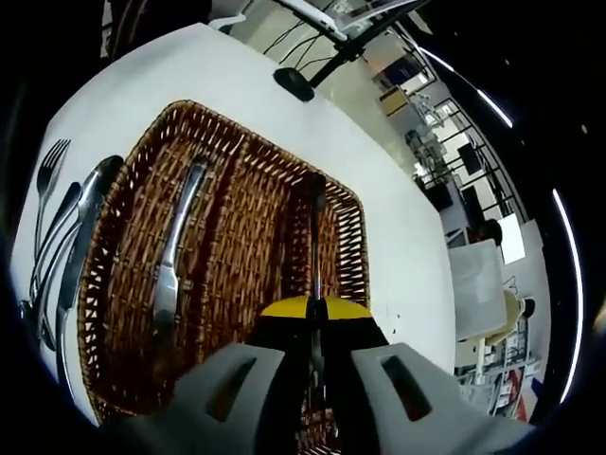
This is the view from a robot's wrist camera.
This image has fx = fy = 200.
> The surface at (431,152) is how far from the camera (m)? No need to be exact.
4.4 metres
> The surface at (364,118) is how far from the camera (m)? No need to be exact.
3.1 metres
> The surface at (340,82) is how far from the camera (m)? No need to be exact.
3.2 metres
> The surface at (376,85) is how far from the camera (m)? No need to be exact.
4.8 metres
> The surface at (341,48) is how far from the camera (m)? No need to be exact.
0.5 metres
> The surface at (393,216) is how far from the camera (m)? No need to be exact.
0.4 metres
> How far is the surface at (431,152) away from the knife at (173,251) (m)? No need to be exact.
5.6 metres
